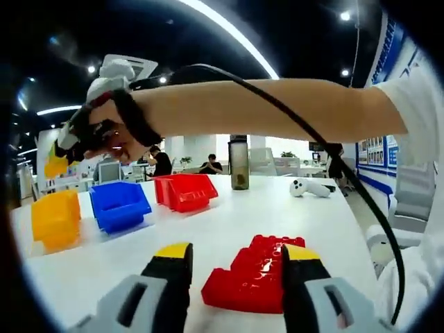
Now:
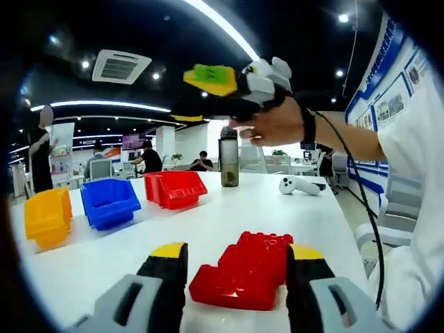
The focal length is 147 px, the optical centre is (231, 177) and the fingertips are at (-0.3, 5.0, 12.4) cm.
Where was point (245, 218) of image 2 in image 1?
[256, 221]
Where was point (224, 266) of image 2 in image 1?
[236, 269]
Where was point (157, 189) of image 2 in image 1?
[168, 192]
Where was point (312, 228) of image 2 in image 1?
[323, 230]
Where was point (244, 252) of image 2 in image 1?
[256, 256]
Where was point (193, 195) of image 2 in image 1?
[204, 198]
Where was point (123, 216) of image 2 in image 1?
[133, 219]
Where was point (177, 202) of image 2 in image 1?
[188, 205]
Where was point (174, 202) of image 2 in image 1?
[185, 205]
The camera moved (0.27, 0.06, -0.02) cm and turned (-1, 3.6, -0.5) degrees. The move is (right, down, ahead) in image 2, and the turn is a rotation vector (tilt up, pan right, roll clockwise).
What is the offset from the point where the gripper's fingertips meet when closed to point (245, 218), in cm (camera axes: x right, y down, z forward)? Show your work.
In image 1: (256, 221)
Lens distortion: small
With the camera's turn undone = (256, 221) rotated by (1, -3.6, 0.5) degrees = (246, 218)
Parallax in x = 246 - 245 = 1 px, too small to triangulate
Depth by eye ≈ 27.4 cm
Right of the camera ≈ 2.8 cm
Down from the camera ≈ 7.8 cm
From the fingertips = (right, down, depth) - fingertips = (2.8, 7.8, 27.4) - (-0.3, 5.0, 12.4) = (3.1, 2.8, 15.0) cm
Between the fingers? no
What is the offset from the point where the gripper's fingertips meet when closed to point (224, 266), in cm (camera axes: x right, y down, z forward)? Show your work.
In image 1: (236, 269)
Lens distortion: too large to triangulate
Depth by eye ≈ 11.3 cm
Right of the camera ≈ -0.6 cm
Down from the camera ≈ 7.8 cm
From the fingertips = (right, down, depth) - fingertips = (-0.6, 7.8, 11.3) - (-0.3, 5.0, 12.4) = (-0.3, 2.8, -1.1) cm
Between the fingers? no
